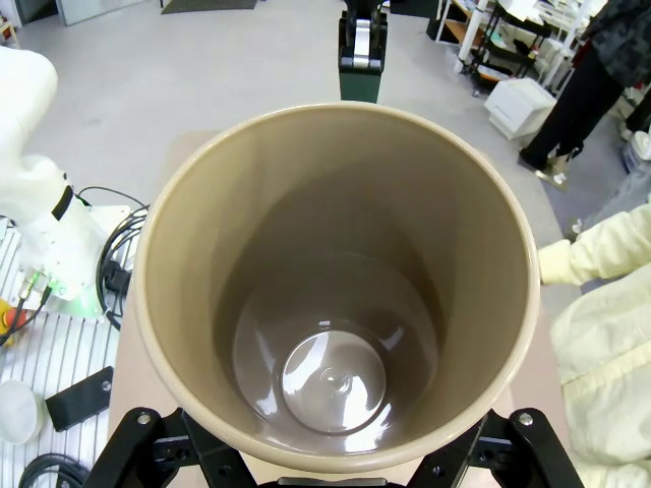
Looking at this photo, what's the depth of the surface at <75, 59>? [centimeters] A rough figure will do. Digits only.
220
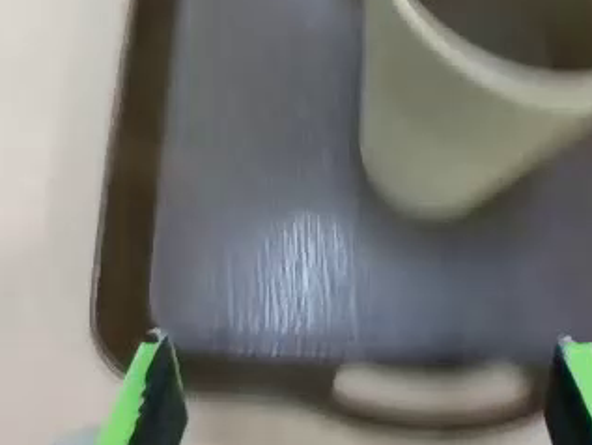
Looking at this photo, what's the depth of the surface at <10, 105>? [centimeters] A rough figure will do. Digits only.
32
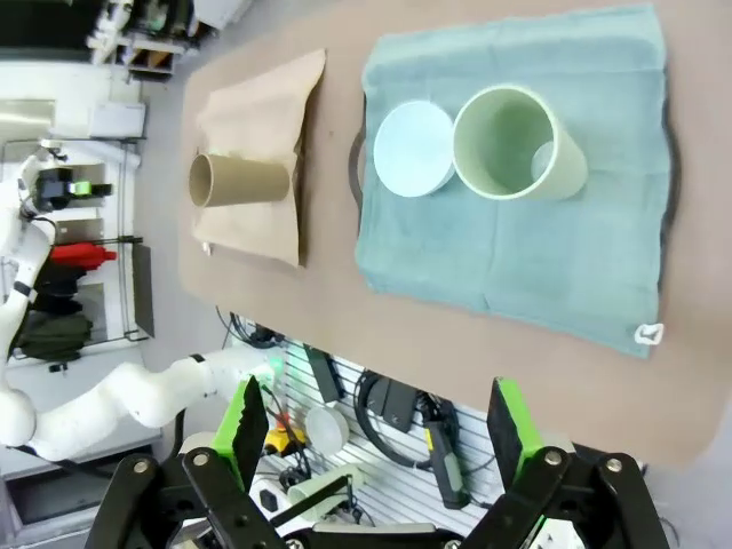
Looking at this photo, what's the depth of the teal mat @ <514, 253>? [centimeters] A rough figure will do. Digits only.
44
